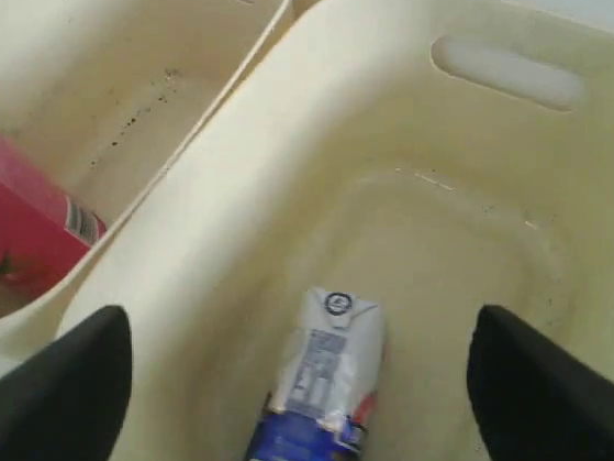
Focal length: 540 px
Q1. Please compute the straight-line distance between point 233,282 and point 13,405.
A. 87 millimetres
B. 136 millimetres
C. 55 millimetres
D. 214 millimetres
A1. D.

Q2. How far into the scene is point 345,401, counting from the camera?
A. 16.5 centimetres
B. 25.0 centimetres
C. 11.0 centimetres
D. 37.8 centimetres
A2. B.

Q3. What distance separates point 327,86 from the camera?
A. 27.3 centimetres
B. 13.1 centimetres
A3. A.

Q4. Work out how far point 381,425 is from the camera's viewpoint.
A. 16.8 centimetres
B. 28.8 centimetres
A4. B.

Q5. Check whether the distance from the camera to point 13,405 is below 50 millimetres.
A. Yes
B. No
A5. B.

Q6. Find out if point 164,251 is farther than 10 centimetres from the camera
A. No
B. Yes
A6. B.

